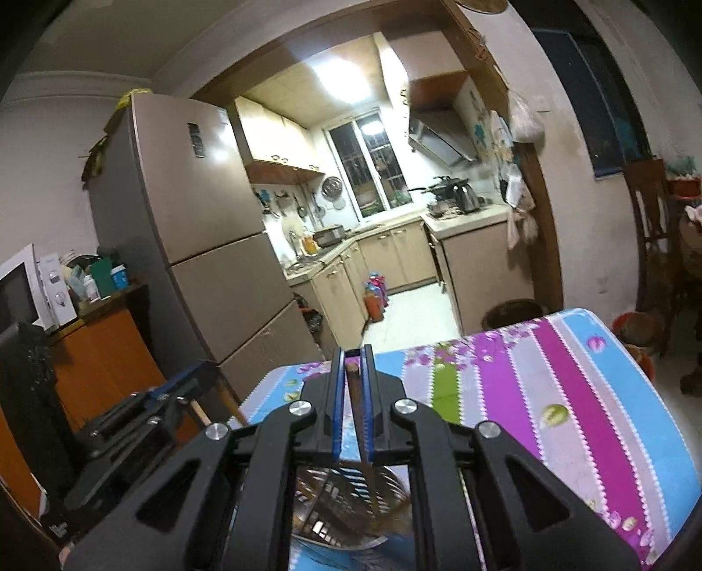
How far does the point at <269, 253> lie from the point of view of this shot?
117.7 cm.
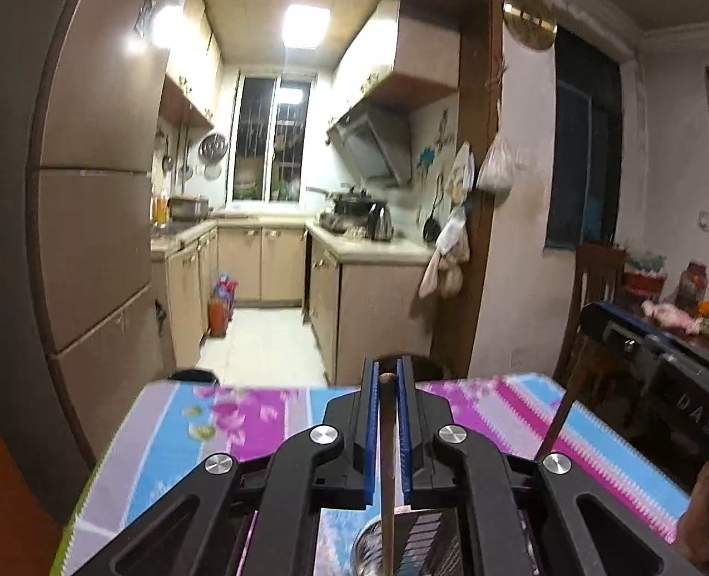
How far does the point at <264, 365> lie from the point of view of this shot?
212.0 cm.
